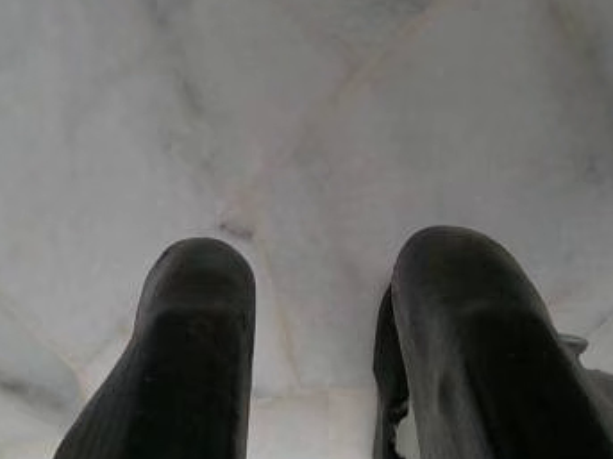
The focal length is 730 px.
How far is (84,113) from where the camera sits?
65.5 centimetres

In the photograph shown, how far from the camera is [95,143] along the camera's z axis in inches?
25.77

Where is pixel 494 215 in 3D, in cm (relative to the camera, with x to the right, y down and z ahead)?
(16.3, -1.2, 64.5)

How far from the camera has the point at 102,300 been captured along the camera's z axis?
0.655 metres

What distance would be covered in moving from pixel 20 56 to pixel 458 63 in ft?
1.292

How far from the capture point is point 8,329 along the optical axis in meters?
0.660

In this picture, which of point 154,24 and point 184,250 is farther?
point 154,24

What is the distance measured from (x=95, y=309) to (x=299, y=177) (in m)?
0.220

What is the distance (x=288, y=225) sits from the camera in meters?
0.649

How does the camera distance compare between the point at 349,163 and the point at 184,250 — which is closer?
the point at 184,250

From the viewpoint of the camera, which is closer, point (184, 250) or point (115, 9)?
point (184, 250)

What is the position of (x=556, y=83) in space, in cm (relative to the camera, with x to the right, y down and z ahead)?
(21.6, -12.7, 64.0)

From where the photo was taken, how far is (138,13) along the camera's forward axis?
2.140 ft

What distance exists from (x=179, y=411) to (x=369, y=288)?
59.2 cm

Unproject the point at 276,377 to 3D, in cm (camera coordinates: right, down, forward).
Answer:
(-2.8, 13.3, 65.3)

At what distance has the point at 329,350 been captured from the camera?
2.134 ft

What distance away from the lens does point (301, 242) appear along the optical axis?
649 mm

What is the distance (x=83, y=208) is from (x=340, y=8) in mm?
291

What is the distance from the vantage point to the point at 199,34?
2.132ft

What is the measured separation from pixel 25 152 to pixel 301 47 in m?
0.268

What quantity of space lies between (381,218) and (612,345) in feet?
0.752
